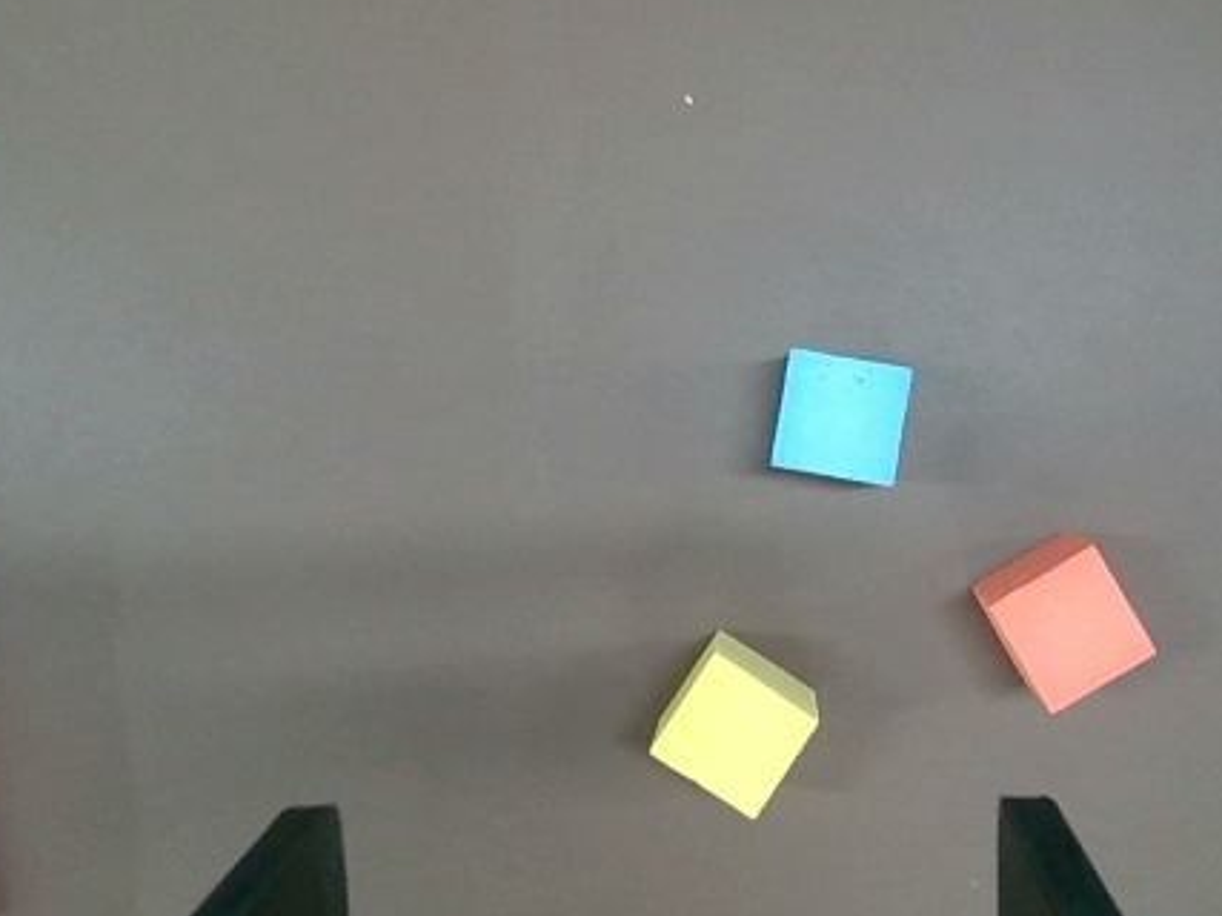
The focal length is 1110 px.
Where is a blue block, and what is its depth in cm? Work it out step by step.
Location: (842, 410)
Edges: (780, 406), (904, 428)
Apparent size = sqrt((904 - 780)^2 + (428 - 406)^2) = 126 px
True size ≈ 6.1 cm
Depth = focal length * true size / apparent size = 1110 * 6.1 / 126 = 53.7 cm
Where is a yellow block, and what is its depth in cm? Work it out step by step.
Location: (742, 719)
Edges: (699, 783), (774, 668)
Apparent size = sqrt((774 - 699)^2 + (783 - 668)^2) = 137 px
True size ≈ 6.7 cm
Depth = focal length * true size / apparent size = 1110 * 6.7 / 137 = 54.3 cm
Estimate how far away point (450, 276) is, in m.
0.603
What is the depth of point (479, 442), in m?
0.603
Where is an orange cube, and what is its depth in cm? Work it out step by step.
Location: (1071, 634)
Edges: (1027, 556), (1102, 685)
Apparent size = sqrt((1102 - 1027)^2 + (685 - 556)^2) = 149 px
True size ≈ 7.2 cm
Depth = focal length * true size / apparent size = 1110 * 7.2 / 149 = 53.6 cm
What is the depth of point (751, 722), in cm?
54.1
